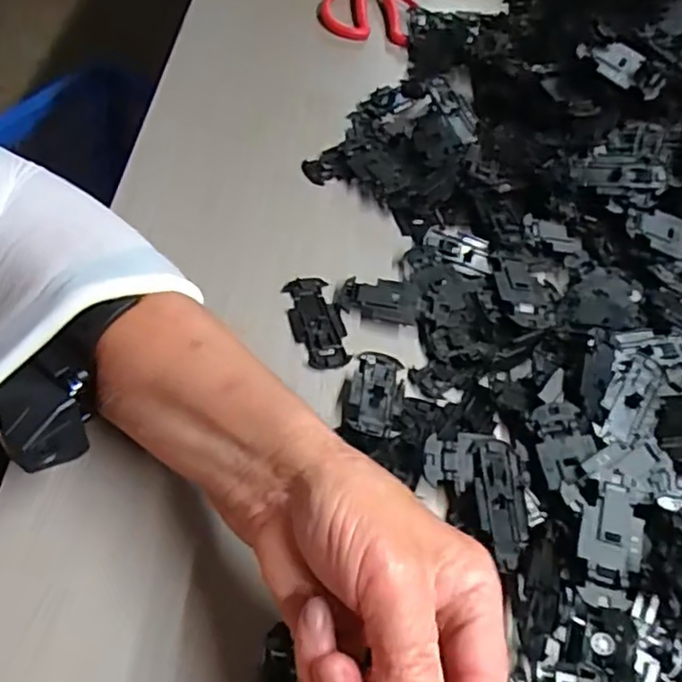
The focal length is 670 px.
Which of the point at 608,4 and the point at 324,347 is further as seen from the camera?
the point at 608,4

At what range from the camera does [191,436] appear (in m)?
0.276

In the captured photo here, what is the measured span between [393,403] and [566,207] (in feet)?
0.660

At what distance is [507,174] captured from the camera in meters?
0.465

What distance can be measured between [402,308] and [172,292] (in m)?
0.153

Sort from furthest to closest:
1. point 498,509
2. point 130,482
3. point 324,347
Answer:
point 324,347 → point 498,509 → point 130,482

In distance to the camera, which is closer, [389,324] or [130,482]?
[130,482]

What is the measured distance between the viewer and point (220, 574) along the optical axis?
0.302m

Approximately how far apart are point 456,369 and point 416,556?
177 millimetres

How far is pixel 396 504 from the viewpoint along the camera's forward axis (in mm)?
244

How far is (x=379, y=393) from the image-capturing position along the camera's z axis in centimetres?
37.0

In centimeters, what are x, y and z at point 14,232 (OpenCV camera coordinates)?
(-15.8, -5.2, 31.5)

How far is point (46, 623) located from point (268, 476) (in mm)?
115

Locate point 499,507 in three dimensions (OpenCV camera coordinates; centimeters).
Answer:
(7.9, 8.3, 33.9)

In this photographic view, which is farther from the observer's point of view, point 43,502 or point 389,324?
point 389,324

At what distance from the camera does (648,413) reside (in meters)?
0.380

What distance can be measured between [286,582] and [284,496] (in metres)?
0.031

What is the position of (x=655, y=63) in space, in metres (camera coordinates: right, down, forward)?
(0.215, -0.189, 0.459)

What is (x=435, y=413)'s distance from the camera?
14.75 inches

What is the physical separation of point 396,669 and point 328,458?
7.3 cm

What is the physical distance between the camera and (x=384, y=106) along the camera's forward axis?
525 millimetres

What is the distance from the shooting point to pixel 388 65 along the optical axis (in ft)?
1.832

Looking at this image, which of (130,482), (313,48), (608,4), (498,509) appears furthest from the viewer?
(313,48)
